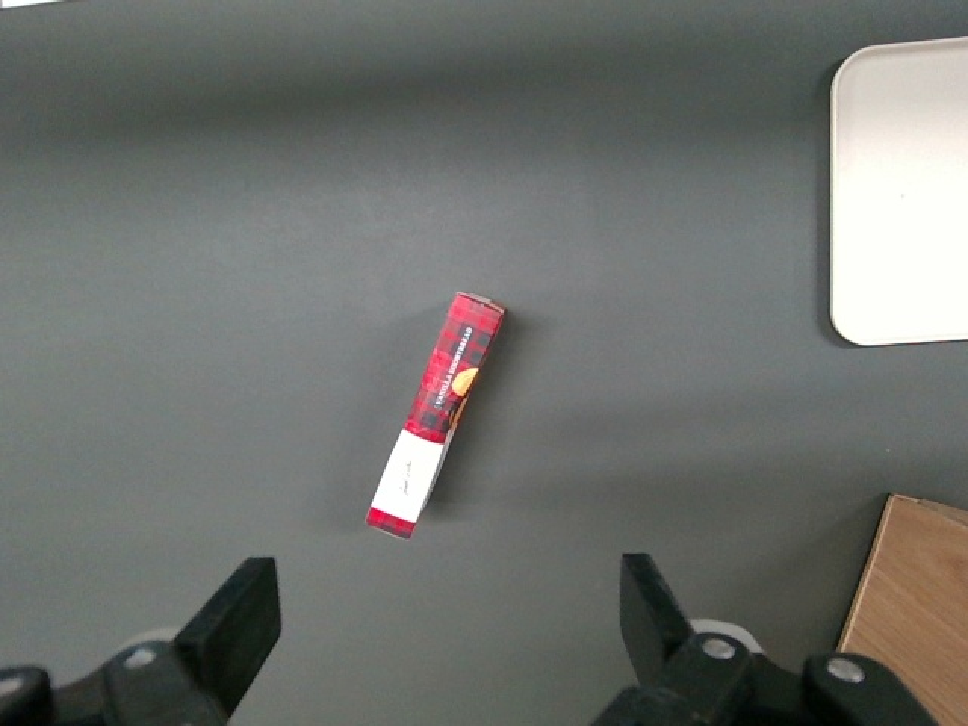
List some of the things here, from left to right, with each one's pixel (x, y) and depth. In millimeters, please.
1. red plaid box: [472, 322]; 468 mm
2. white tray: [899, 242]; 525 mm
3. brown wooden box: [909, 611]; 503 mm

